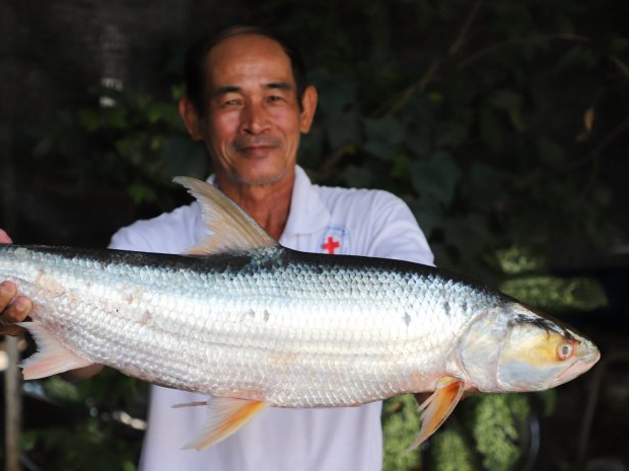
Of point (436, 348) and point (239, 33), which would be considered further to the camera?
point (239, 33)

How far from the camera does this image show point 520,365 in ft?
7.33

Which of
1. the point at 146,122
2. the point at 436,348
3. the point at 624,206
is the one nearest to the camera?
the point at 436,348

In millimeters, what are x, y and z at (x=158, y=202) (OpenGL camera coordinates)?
(-657, 141, -4153)

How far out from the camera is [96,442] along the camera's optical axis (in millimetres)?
3964

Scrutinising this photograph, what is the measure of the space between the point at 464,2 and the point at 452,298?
2919 millimetres

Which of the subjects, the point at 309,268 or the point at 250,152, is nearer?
the point at 309,268

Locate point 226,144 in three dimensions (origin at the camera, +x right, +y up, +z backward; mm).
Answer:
(-259, 270, -2918)

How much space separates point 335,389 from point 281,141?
0.90 metres

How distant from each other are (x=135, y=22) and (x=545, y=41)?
1936 millimetres

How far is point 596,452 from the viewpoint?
5961 mm

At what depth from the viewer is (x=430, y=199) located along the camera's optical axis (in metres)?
4.20

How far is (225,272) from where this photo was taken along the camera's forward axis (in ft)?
7.42

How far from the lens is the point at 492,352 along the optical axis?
2.22m

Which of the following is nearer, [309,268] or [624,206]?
[309,268]

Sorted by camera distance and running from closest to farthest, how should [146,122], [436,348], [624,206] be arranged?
[436,348]
[146,122]
[624,206]

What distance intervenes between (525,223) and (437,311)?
2.51 m

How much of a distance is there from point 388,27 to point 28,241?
188 centimetres

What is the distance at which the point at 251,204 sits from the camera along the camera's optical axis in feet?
9.78

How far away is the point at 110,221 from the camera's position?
417 centimetres

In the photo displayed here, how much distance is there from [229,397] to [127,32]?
2.32 m

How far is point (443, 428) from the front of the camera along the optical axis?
4379 millimetres

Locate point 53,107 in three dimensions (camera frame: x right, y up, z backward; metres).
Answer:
(-1.06, 0.52, -3.95)
